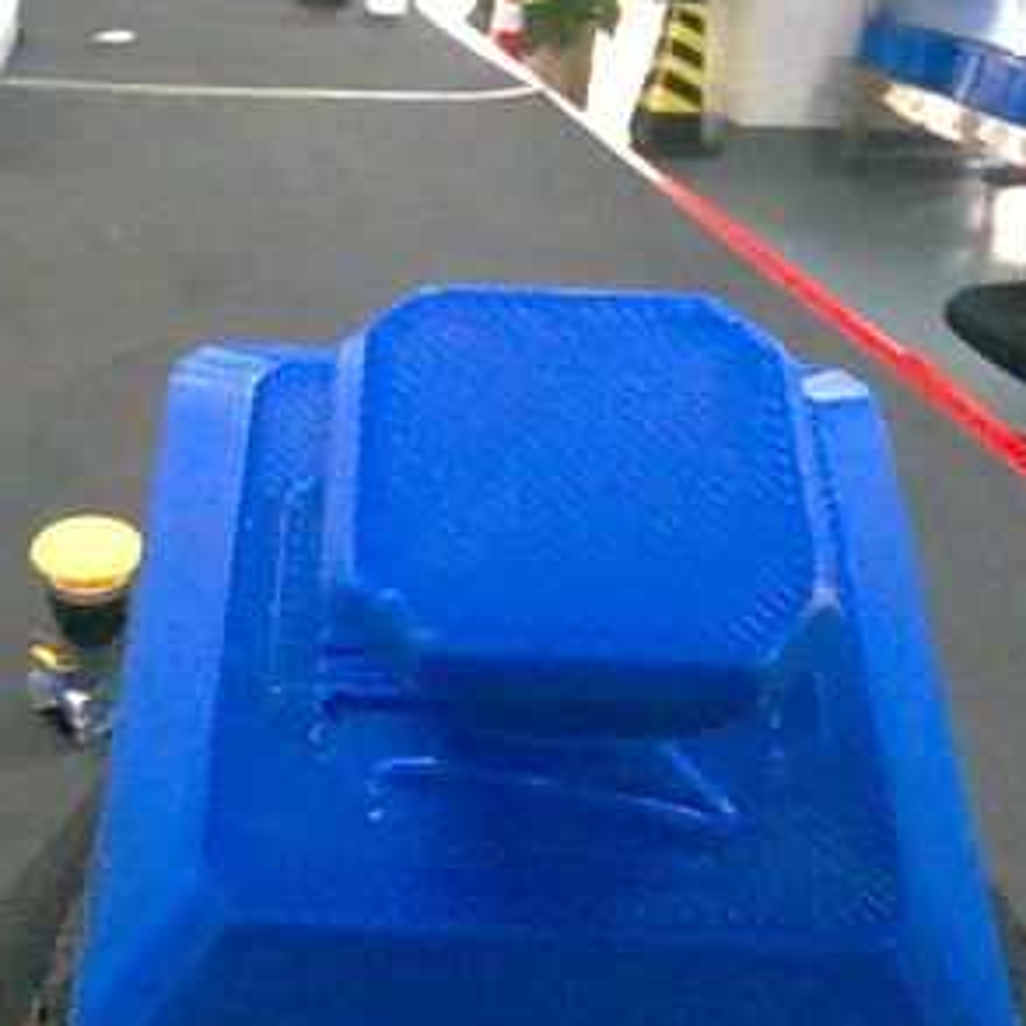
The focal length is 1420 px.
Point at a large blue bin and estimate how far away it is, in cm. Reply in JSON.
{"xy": [541, 929], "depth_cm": 6.4}
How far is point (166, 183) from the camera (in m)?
1.180
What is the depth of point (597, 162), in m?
1.340
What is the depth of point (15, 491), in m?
0.704
